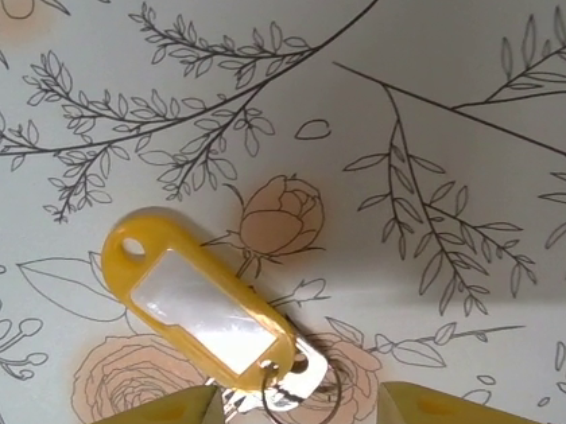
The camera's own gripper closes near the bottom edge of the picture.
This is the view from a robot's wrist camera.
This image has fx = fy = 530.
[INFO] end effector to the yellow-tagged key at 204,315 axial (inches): 0.9
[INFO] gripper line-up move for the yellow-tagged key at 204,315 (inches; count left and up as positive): +0.8, +0.1
